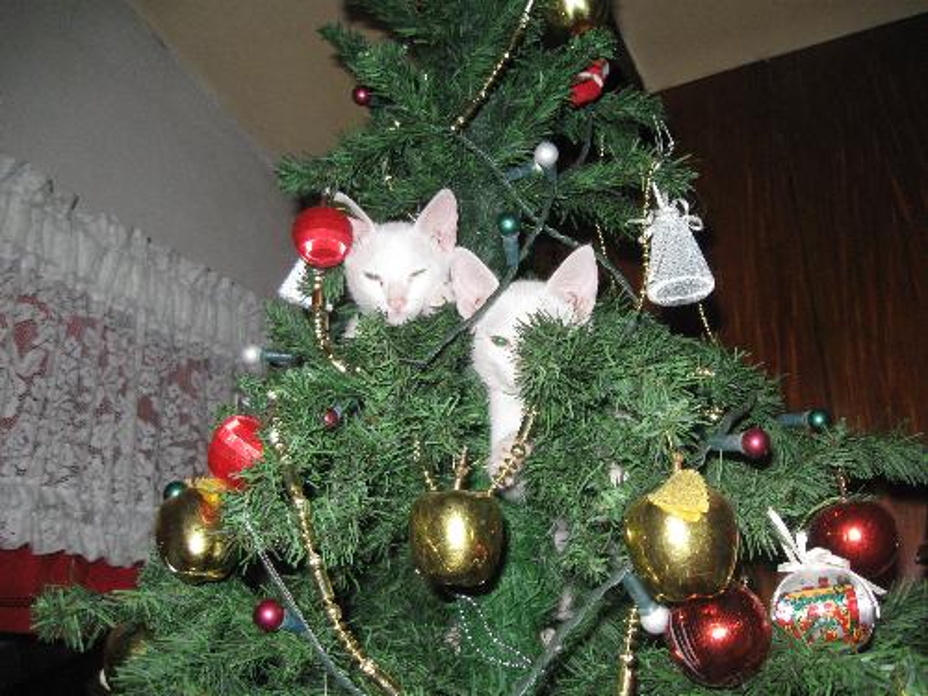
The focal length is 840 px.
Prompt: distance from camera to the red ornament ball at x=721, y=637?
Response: 451 millimeters.

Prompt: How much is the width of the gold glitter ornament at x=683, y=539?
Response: roughly 66 millimeters

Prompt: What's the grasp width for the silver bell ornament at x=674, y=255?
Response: Looks like 39 millimeters.

